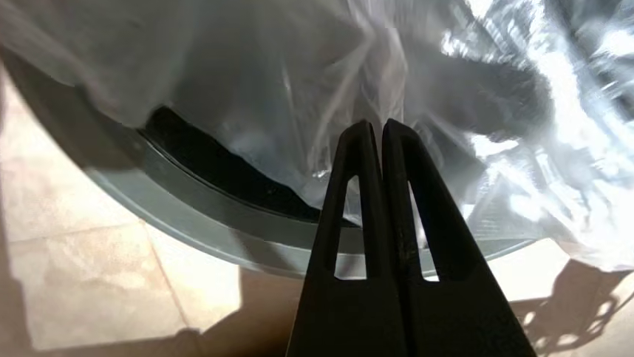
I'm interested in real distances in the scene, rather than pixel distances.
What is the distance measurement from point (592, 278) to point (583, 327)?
133mm

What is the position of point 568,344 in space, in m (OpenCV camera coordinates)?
(0.456, 0.300, 0.862)

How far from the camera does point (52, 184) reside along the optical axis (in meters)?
0.519

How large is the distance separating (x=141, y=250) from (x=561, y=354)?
761 millimetres

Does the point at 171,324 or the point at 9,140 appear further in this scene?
the point at 171,324

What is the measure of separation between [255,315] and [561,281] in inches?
18.99

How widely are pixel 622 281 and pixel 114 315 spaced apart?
0.784 metres

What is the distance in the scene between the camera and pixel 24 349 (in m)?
0.656

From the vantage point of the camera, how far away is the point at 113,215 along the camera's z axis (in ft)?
1.819

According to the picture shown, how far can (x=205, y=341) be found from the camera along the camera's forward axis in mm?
703

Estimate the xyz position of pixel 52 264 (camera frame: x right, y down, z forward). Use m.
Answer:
(-0.313, 0.101, 0.581)

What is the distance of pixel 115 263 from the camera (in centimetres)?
59.4

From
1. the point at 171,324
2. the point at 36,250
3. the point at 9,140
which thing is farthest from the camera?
the point at 171,324

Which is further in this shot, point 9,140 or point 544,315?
point 544,315

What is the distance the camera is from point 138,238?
1.896ft

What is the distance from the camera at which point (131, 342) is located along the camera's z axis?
2.233 ft

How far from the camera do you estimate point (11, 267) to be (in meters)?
0.574
